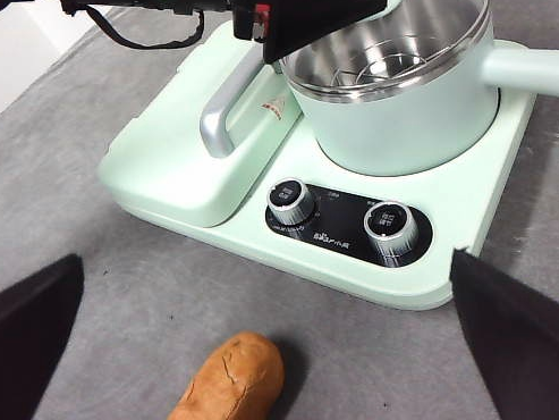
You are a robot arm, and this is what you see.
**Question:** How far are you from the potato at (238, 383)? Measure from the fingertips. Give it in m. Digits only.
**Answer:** 0.249

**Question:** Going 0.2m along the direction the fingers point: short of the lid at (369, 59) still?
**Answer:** yes

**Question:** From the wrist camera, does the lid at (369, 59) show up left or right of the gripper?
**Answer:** right

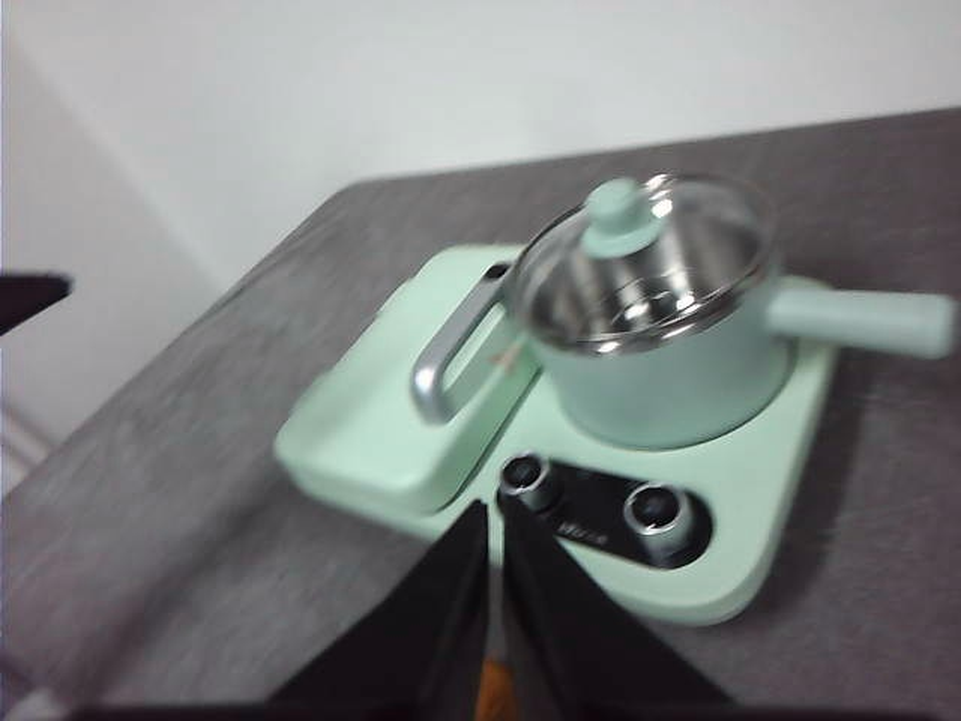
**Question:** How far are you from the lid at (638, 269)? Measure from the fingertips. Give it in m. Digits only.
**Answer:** 0.330

